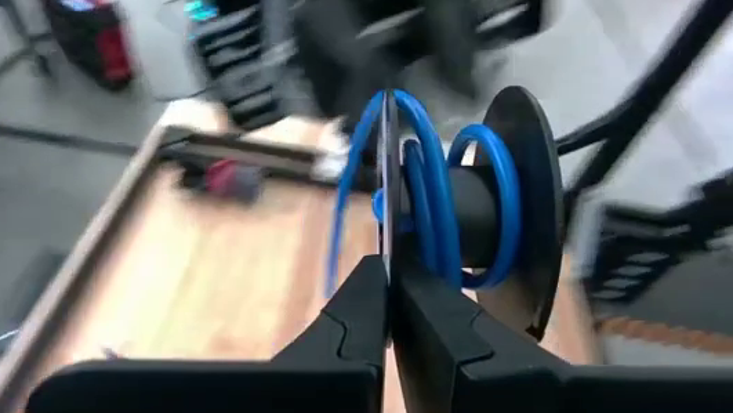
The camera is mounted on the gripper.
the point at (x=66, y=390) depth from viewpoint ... 3.4cm.
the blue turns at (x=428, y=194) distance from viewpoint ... 11.1cm.
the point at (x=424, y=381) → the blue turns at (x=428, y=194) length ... 4.9cm.
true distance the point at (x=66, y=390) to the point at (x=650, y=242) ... 95.6cm.
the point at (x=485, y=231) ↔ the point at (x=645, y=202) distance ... 238.6cm.
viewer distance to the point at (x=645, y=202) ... 214.5cm.
